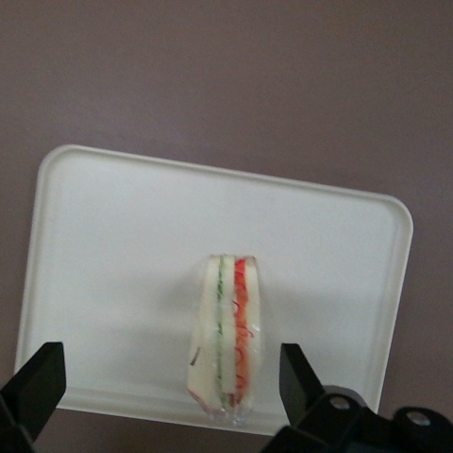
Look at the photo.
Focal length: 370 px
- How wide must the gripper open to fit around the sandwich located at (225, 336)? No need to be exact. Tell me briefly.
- 7 cm, roughly.
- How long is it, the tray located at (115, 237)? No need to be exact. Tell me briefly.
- About 39 cm.
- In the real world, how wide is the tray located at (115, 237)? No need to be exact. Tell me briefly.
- Somewhere near 27 cm.
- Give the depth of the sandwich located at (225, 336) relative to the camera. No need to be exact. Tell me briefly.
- Close to 33 cm.
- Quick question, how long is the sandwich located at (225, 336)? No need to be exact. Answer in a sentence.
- That's around 15 cm.
